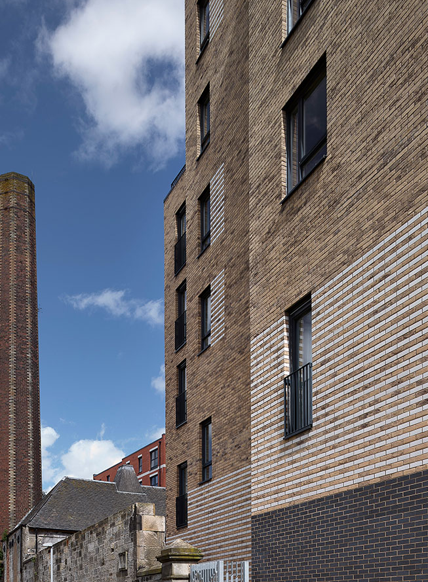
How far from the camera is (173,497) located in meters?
21.8

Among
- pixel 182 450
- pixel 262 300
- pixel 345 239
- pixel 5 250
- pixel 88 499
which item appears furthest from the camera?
pixel 5 250

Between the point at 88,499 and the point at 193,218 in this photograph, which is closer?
the point at 193,218

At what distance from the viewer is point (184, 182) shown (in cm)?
2346

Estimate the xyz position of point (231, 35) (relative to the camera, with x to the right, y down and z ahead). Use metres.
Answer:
(0.41, -6.18, 19.23)

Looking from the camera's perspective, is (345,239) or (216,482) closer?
(345,239)

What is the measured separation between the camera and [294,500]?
12220 millimetres

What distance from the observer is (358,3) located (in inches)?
455

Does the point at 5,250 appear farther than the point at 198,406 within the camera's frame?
Yes

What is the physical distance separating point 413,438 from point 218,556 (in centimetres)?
904

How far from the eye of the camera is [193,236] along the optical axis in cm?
2183

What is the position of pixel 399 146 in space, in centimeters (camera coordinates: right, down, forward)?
(232, -181, 1003)

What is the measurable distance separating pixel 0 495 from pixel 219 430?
30518 millimetres

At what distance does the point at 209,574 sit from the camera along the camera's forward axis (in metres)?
13.9

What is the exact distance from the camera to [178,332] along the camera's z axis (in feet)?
76.0

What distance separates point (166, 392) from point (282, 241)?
11203 millimetres

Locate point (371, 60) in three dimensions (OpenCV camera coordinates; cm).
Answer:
(216, -317, 1099)

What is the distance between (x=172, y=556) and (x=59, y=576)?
13491 mm

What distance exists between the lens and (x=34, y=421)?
46.8 meters

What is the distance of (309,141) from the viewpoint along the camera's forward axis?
13.5 m

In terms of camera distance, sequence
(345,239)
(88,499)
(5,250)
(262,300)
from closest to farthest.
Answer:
(345,239) < (262,300) < (88,499) < (5,250)

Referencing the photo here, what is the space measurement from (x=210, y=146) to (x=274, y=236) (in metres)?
7.14

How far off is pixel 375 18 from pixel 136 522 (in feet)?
38.4
